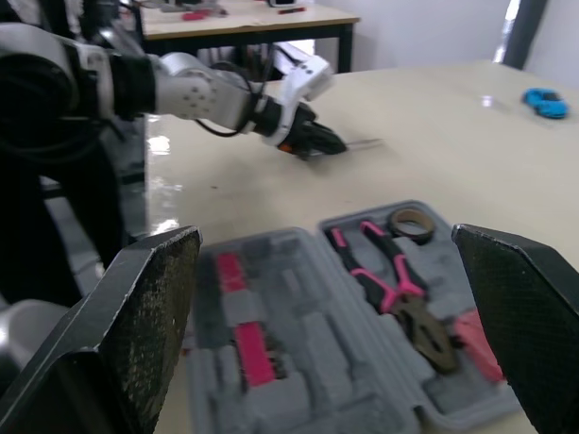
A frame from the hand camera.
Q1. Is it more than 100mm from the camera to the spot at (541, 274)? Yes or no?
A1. no

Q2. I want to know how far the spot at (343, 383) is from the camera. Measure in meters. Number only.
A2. 0.228

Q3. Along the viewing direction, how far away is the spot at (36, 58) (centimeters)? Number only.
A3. 26.6

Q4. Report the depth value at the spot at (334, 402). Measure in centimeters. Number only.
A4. 21.9

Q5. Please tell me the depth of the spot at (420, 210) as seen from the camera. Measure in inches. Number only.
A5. 14.2

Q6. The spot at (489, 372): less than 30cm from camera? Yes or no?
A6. yes

